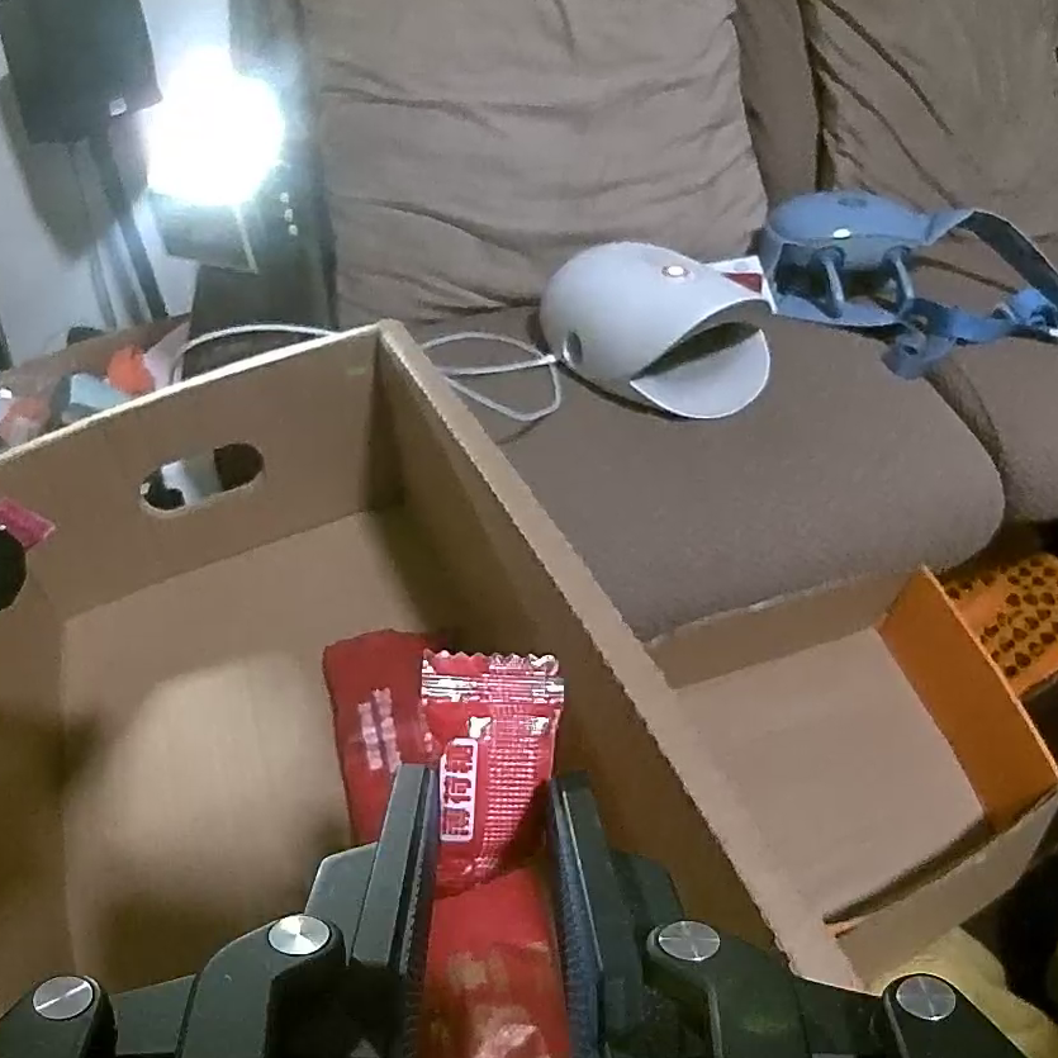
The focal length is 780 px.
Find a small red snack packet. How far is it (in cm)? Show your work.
Pixel: (490, 759)
Endpoints: (492, 656), (492, 877)
Span in the image = 877 − 656 = 221 px
Physical span ≈ 3.8 cm
Depth = focal length × physical span ÷ span in the image = 780 × 3.8 ÷ 221 = 13.4 cm
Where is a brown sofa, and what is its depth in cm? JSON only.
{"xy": [763, 126], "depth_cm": 87.0}
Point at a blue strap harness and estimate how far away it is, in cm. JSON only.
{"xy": [847, 232], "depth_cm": 72.3}
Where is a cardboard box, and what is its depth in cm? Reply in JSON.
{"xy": [509, 518], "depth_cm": 25.8}
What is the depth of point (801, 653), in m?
0.662
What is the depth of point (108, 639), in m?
0.388
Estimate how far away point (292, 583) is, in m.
0.403
